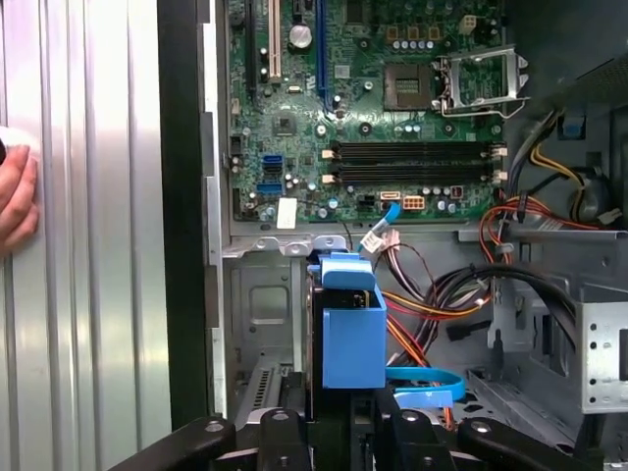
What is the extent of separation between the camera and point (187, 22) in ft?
0.602

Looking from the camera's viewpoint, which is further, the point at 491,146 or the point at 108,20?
the point at 108,20

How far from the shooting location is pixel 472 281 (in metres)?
0.339

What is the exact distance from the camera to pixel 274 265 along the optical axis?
0.359 meters

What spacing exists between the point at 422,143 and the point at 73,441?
42.6 centimetres

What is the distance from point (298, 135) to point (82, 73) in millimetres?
211

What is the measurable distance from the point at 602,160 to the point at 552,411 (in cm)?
23.5

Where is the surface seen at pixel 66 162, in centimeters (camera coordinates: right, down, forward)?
(-23.0, -7.3, 35.6)

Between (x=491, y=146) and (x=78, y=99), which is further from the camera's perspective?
(x=78, y=99)

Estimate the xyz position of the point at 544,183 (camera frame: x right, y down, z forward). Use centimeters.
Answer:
(21.4, -5.4, 35.7)

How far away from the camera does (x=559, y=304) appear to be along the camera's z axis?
0.851 feet

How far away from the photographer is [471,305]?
0.306 metres

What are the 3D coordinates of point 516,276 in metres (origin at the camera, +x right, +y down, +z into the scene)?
(0.152, 0.027, 0.289)

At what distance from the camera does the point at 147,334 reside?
365 mm

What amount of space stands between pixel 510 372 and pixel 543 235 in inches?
5.41

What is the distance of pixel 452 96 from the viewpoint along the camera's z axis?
33.8 cm

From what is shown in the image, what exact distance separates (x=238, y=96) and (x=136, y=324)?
230 millimetres

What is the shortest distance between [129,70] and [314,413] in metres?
0.361

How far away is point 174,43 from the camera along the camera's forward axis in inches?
7.23

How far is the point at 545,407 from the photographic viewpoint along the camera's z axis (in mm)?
297
